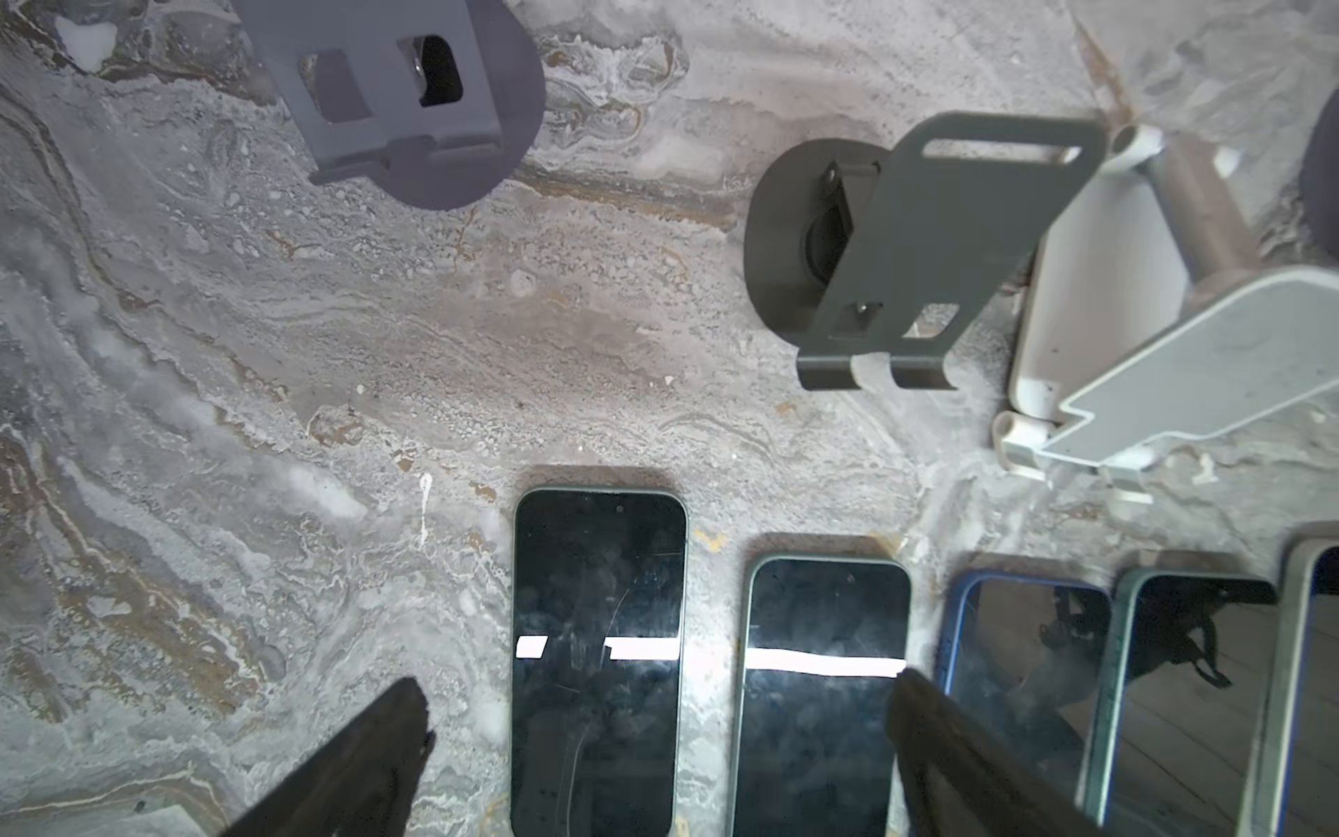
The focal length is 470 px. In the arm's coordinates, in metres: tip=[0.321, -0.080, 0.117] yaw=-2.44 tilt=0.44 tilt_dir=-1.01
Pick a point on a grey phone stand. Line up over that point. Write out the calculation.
Grey phone stand: pixel (406, 95)
Spot straight below the gripper: (634, 552)
Gap right in the picture ≈ -0.066 m
Gap up in the picture ≈ 0.140 m
Picture right, in the arm's axes = (cos(yaw), sin(yaw)) = (cos(-2.44), sin(-2.44)) = (-0.764, -0.645)
Picture up, in the arm's axes = (-sin(yaw), cos(yaw)) = (0.645, -0.764)
Move = gap right × picture right + gap up × picture up = -0.066 × (-0.764, -0.645) + 0.140 × (0.645, -0.764) = (0.141, -0.064) m
New position = tip + move = (0.321, -0.080) + (0.141, -0.064) = (0.462, -0.144) m
Distance to move = √(0.141² + (-0.064)²) = 0.155 m
Lined up before the move (within 0.02 m)? 0.155 ≥ 0.02, so no
